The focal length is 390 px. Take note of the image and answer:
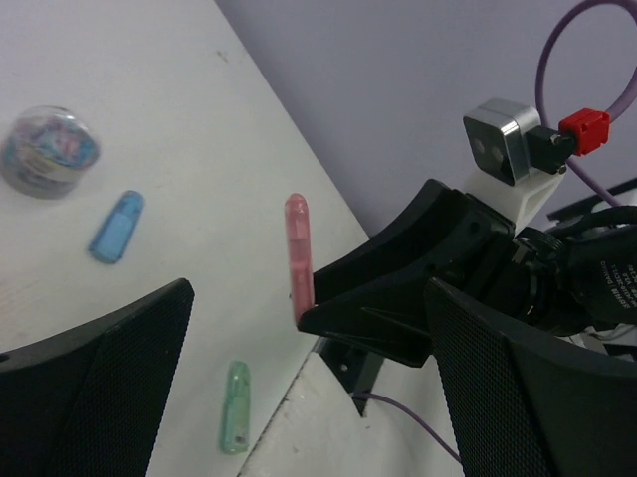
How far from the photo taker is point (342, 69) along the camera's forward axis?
28.93 inches

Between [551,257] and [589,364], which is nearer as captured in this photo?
[589,364]

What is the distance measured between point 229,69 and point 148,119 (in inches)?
9.87

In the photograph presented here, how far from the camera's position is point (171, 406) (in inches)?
13.14

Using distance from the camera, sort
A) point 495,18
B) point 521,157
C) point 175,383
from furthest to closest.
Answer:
point 495,18 > point 175,383 > point 521,157

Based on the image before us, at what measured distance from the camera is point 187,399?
348mm

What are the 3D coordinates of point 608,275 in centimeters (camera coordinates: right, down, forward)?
(15.8, 1.9, 21.3)

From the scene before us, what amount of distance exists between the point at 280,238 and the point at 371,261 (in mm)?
327

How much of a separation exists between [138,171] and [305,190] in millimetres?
314

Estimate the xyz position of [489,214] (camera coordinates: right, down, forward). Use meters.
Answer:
(0.094, -0.016, 0.221)

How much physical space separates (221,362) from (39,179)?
0.751 ft

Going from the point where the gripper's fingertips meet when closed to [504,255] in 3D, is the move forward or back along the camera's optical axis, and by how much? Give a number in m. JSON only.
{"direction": "forward", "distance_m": 0.064}

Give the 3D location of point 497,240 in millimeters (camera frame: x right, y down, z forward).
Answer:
(93, 0, 208)

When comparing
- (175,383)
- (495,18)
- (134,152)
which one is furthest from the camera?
(495,18)

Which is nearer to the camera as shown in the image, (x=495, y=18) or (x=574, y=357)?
(x=574, y=357)

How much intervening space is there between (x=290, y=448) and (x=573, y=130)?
382 millimetres

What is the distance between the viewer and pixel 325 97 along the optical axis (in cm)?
76.4

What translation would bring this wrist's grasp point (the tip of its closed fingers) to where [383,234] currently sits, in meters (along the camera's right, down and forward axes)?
(0.047, -0.029, 0.108)

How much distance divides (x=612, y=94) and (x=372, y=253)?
0.581 metres

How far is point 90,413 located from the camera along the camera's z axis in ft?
0.279

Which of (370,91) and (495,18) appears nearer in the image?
(495,18)

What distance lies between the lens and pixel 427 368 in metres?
0.743

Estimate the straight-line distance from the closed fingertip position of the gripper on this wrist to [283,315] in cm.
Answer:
35.8

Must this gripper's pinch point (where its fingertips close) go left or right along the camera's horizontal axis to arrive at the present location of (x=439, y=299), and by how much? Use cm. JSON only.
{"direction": "right", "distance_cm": 4.8}

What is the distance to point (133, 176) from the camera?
408 mm

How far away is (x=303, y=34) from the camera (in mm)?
734

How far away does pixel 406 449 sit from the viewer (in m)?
0.572
